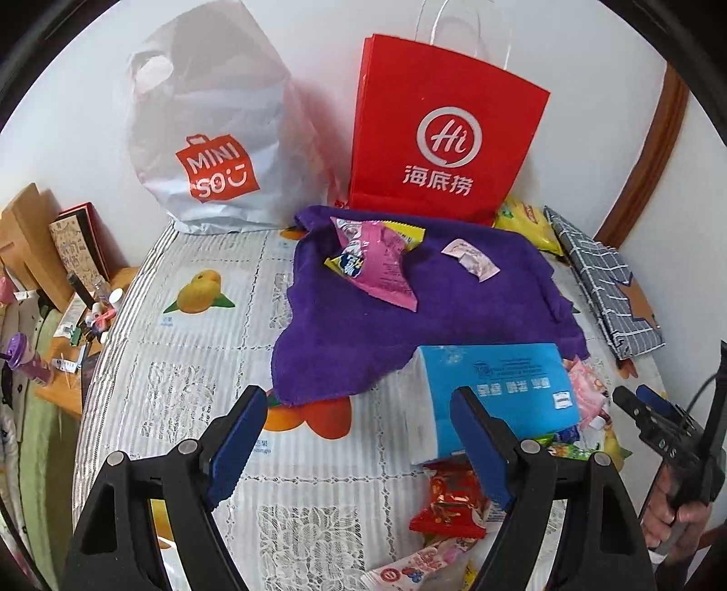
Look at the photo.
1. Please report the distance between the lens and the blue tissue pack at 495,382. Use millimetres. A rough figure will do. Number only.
191
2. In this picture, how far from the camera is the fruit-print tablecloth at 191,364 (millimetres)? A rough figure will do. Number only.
229
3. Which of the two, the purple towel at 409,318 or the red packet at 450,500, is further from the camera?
purple towel
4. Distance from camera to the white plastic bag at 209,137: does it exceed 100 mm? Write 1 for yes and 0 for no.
1
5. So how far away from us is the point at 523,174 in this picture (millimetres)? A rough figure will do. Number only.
422
